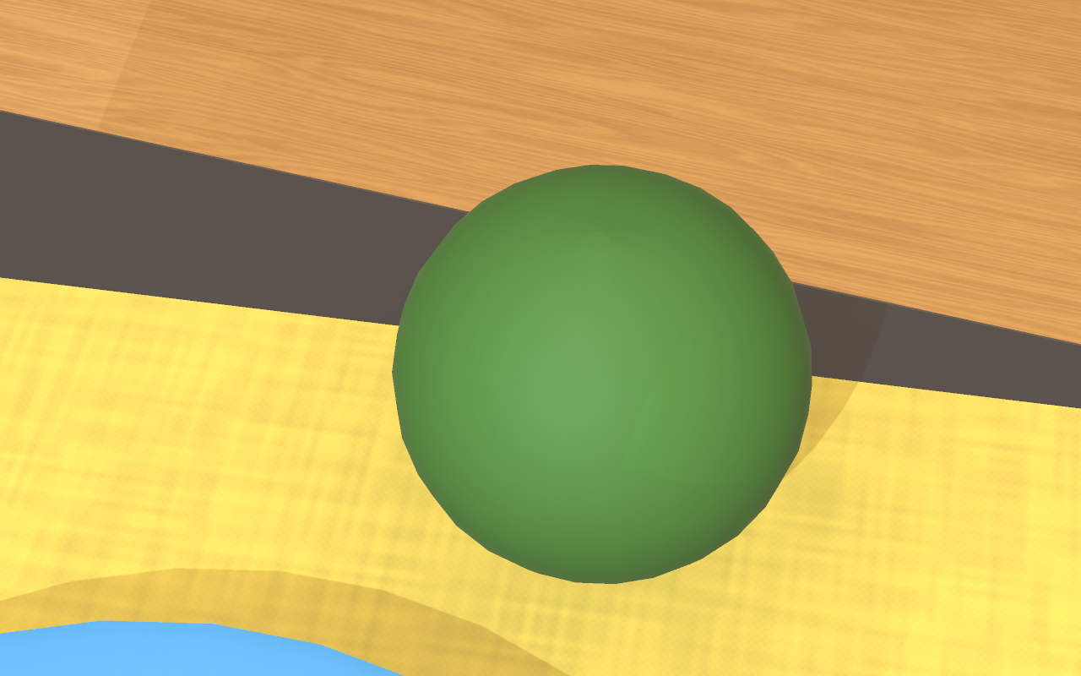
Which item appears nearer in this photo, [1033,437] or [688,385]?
[688,385]

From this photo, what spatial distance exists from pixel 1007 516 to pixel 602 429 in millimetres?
89

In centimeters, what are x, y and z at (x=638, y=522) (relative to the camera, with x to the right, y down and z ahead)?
(1.5, 2.7, 29.7)

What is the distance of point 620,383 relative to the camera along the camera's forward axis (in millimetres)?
288

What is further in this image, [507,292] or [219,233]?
[219,233]

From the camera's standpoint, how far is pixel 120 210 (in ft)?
1.281

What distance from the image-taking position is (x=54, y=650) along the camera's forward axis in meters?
0.315

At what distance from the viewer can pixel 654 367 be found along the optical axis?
289mm

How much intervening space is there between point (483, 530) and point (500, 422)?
23 millimetres

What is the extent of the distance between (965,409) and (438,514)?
9.5cm

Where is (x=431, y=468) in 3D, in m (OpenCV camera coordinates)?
(-0.017, 0.020, 0.307)

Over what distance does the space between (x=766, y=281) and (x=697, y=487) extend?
0.110 feet

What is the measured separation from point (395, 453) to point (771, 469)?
7.8 cm

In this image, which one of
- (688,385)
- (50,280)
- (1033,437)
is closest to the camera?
(688,385)

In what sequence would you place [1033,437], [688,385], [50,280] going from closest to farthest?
[688,385] → [1033,437] → [50,280]

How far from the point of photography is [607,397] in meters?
0.288

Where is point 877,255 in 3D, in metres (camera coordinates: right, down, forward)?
(0.259, -0.063, 1.543)

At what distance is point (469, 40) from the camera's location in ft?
5.572

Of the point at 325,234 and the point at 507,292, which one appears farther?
the point at 325,234

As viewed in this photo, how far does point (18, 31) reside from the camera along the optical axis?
1.726m

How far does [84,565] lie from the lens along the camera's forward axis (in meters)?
0.343

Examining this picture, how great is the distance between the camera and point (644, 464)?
0.291m
